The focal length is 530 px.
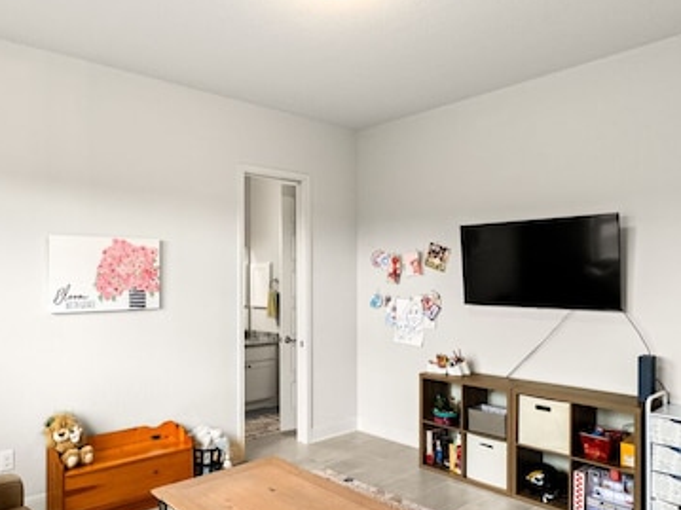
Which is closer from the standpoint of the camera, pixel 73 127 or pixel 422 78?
pixel 73 127

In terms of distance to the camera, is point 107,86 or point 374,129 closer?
point 107,86

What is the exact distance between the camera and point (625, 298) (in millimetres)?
3436

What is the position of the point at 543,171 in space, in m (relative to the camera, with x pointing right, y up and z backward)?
(1.36, 0.57, -3.85)

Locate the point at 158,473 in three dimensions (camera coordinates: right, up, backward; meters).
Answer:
(-1.12, -1.33, -3.08)

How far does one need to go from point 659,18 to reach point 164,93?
116 inches

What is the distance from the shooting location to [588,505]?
3.24 m

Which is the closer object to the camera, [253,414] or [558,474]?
[558,474]

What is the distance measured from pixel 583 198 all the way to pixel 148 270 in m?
2.89

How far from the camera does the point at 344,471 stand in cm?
385

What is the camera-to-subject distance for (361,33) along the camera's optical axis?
3.07 m

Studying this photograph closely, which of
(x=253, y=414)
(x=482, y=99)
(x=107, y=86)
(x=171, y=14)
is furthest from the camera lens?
(x=253, y=414)

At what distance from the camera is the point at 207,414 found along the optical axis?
12.4 ft

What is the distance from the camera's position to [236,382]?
397cm

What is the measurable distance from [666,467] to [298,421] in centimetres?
262

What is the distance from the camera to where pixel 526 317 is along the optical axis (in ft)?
12.6

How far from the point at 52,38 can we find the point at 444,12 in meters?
2.18

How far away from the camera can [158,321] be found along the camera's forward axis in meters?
3.52

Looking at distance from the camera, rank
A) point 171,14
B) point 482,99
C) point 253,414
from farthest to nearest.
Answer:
point 253,414, point 482,99, point 171,14

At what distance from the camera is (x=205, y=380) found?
3784 mm

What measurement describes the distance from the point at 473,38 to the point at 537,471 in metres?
2.71

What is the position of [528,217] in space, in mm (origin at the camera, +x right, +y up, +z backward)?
(1283, 259, -3907)

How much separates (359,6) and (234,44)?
2.61 ft
